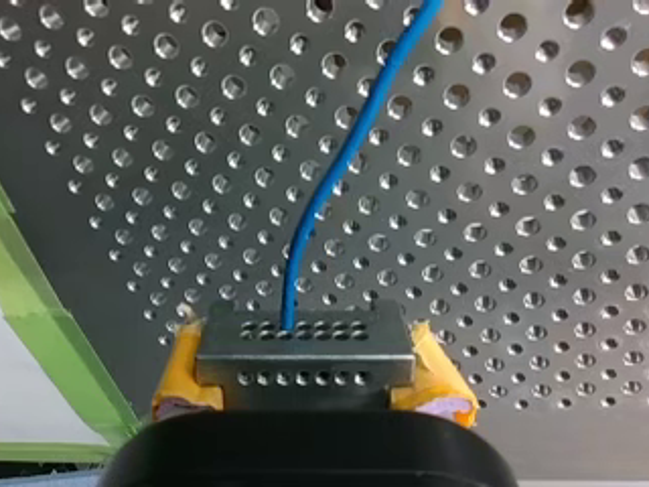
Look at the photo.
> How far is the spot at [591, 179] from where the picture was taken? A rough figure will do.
around 237 mm
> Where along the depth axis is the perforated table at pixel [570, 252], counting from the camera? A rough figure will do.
around 256 mm
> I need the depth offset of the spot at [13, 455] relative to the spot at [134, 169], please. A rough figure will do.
around 191 mm
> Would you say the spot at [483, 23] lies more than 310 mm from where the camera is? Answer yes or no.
no
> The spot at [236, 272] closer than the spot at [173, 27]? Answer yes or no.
no
